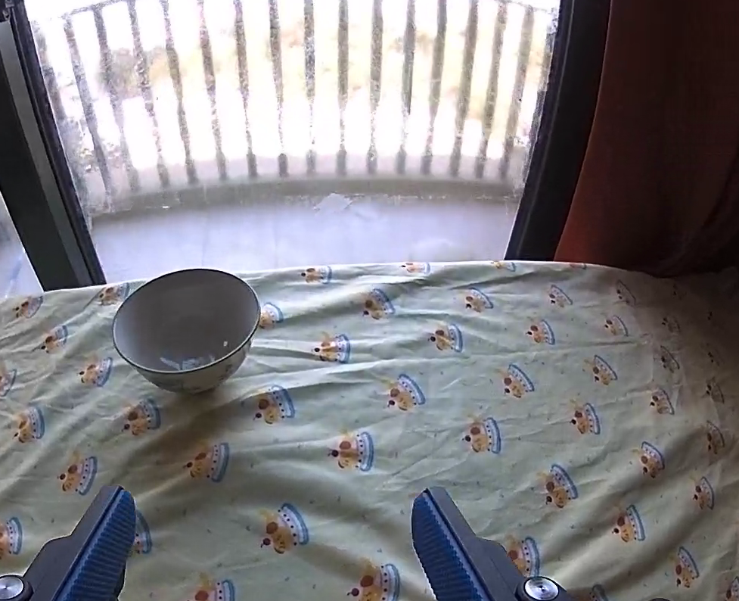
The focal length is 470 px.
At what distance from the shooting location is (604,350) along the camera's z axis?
0.486 metres

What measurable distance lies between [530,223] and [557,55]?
28.3 centimetres

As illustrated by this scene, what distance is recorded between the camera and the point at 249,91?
1.899 ft

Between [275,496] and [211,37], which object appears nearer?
[275,496]

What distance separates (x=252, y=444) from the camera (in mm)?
348

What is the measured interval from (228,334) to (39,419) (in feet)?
0.648

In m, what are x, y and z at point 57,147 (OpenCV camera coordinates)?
(-0.420, -0.236, 0.525)

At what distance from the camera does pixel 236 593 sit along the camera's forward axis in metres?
0.262

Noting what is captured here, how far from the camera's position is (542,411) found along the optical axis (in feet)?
1.357

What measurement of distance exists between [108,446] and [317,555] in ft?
0.652

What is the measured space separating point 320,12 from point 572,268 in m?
0.457

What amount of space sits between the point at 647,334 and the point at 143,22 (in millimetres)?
733

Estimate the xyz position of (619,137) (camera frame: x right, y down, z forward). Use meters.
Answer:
(0.328, -0.216, 0.512)

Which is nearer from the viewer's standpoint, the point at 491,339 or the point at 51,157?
the point at 491,339

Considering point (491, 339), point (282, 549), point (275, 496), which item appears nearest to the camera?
point (282, 549)

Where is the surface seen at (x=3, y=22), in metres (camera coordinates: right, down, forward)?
(-0.405, -0.370, 0.361)

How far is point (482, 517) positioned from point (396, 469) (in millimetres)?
80

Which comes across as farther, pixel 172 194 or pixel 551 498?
pixel 172 194

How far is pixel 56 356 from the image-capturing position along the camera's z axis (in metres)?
0.394

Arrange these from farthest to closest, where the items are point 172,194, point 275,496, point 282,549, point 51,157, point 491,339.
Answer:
point 172,194, point 51,157, point 491,339, point 275,496, point 282,549

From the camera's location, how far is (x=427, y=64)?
1.965 ft

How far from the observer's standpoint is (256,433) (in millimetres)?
361

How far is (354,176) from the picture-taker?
699 mm
